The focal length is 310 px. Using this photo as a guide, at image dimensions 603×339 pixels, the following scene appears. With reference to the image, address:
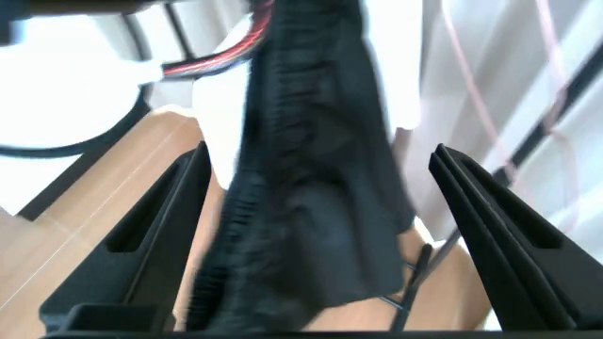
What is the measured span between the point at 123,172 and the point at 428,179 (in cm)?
156.2

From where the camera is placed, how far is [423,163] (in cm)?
98.9

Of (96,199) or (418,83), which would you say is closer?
(418,83)

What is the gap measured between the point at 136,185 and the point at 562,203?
1792 mm

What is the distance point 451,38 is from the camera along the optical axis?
62.6 centimetres

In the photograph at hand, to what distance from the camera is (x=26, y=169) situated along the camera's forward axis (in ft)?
4.850

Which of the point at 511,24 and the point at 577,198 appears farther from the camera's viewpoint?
the point at 577,198

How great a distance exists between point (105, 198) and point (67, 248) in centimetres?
28.6

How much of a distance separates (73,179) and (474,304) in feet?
6.681

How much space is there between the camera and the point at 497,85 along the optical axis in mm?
652

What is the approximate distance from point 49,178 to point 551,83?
6.776 feet

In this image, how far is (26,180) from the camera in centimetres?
150.6

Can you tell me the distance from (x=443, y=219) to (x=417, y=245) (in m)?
0.236

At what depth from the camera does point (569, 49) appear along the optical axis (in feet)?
1.708

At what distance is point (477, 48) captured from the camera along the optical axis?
2.076 ft

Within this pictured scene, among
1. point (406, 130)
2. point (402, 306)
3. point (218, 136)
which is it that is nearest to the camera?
point (218, 136)

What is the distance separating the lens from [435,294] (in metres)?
1.206

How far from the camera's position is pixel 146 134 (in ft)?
6.128

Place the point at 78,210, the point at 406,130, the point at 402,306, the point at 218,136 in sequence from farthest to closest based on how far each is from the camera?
the point at 78,210
the point at 402,306
the point at 406,130
the point at 218,136

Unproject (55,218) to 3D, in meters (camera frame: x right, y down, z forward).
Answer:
(-1.261, 0.254, 1.557)

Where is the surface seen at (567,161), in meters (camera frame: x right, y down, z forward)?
(0.632, -0.019, 0.717)

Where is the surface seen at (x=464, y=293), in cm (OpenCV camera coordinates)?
(64.7, 48.6, 119.7)

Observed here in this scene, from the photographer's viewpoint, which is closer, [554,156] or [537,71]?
[537,71]
